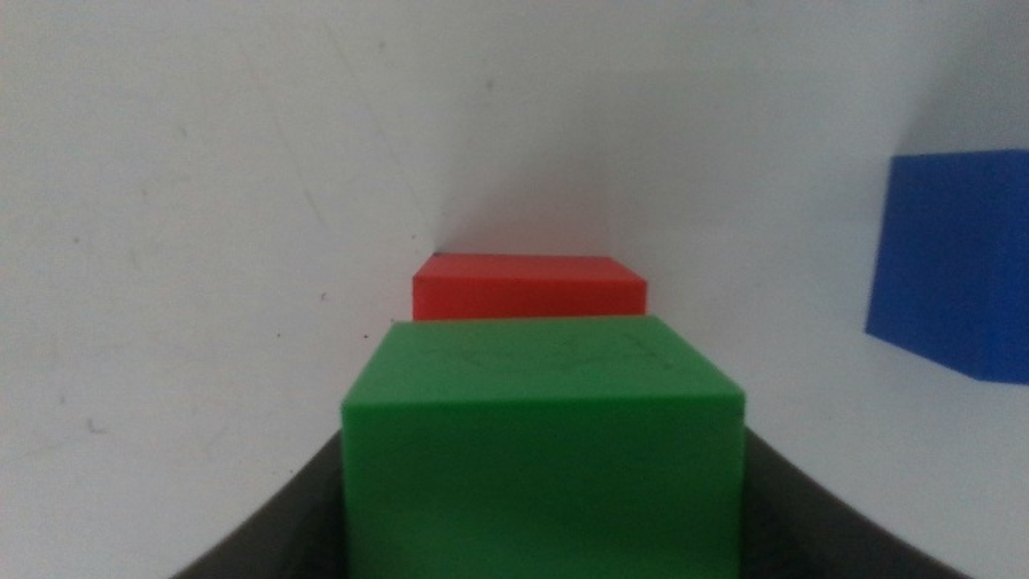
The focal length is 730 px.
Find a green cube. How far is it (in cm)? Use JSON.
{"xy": [544, 431], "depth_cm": 9.4}
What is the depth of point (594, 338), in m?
0.128
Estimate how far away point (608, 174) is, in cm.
19.5
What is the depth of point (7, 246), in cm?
19.8
